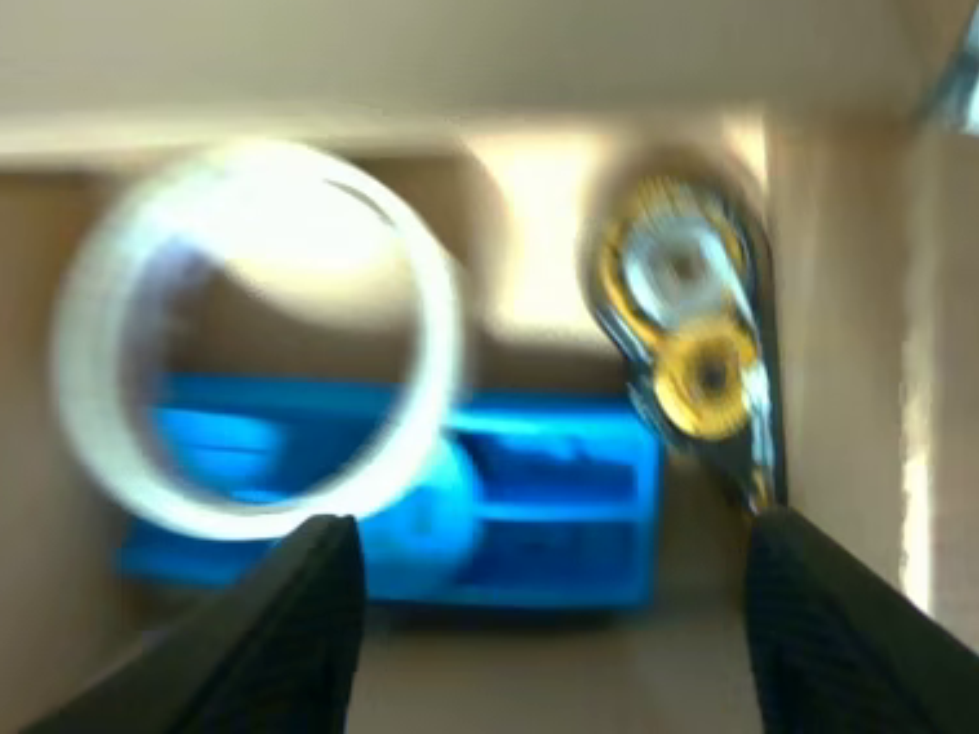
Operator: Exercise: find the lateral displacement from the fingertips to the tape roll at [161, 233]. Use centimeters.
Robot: left by 9.8 cm
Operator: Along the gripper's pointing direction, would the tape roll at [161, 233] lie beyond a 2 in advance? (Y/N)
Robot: Y
